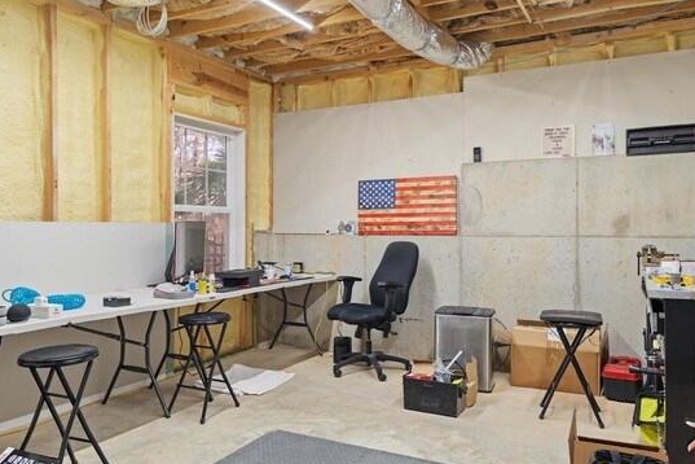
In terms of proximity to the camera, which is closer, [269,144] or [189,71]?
[189,71]

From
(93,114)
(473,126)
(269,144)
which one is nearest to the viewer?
(93,114)

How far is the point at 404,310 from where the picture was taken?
464 centimetres

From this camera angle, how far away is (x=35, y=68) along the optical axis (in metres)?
3.82

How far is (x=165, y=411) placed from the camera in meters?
3.60

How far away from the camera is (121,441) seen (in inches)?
127

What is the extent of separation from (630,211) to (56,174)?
4447 millimetres

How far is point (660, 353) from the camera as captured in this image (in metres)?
3.05

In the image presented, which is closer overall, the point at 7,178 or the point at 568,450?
the point at 568,450

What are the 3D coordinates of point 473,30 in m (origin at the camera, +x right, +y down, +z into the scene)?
(1.07, -1.71, 4.50)

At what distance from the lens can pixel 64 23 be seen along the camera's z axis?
3.98 meters

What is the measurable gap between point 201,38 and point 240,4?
1.11 m

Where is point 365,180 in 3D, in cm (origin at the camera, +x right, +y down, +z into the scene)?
(19, -53, 546)

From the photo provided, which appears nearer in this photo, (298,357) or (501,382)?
(501,382)

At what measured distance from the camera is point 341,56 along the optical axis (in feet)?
17.3

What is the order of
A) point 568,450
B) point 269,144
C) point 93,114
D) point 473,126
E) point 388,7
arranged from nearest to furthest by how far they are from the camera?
1. point 568,450
2. point 388,7
3. point 93,114
4. point 473,126
5. point 269,144

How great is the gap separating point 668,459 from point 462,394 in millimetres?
1529

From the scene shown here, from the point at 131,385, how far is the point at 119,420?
2.28ft

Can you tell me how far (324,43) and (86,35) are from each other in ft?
6.47

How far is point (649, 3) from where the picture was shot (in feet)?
12.3

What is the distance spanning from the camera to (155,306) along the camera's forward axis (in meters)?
3.36

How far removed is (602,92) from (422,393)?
9.64 ft

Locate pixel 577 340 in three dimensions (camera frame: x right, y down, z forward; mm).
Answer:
(1602, 751, 3581)
